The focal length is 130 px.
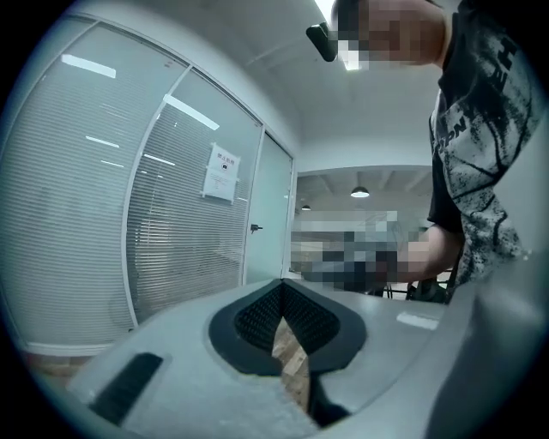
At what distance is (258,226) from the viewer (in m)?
1.60

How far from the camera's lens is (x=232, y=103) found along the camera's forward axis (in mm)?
1068

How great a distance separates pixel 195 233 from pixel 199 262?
0.26 m

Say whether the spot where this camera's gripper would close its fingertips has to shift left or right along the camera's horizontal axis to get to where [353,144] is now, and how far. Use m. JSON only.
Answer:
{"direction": "right", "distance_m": 1.292}

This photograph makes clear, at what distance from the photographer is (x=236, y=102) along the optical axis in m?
1.09

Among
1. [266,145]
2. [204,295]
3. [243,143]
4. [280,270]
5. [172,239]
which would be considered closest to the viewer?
[172,239]

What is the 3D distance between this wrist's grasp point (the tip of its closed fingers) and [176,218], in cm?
103.0

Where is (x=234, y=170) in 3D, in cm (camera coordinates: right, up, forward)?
(-44.1, 49.5, 122.5)

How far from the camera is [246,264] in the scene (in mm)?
1426

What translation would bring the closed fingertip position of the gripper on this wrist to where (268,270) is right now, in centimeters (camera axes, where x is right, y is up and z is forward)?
(-15.4, -70.2, 168.8)

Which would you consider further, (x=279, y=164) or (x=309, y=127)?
(x=309, y=127)

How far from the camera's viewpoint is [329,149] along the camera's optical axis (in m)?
2.07

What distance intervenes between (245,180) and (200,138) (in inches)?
24.34

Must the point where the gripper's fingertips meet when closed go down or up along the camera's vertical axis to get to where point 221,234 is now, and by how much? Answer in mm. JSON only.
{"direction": "down", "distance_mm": 95}

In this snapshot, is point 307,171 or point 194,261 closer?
point 194,261

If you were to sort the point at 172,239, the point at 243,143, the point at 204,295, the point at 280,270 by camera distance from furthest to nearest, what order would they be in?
the point at 280,270 > the point at 243,143 > the point at 204,295 > the point at 172,239

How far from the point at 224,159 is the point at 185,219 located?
64.9 cm

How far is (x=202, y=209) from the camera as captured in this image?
986mm

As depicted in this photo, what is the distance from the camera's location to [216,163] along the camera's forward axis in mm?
1048

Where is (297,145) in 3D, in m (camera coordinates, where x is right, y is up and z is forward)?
(0.379, 1.459, 2.336)

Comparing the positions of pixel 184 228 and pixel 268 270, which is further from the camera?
pixel 268 270

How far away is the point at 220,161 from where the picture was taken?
1.07m

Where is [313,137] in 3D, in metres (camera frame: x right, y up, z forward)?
(0.704, 1.621, 2.271)

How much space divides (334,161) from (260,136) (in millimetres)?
1313

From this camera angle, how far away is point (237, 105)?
1.12 m

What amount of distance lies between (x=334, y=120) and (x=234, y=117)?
2.02m

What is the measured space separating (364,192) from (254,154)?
10.495 feet
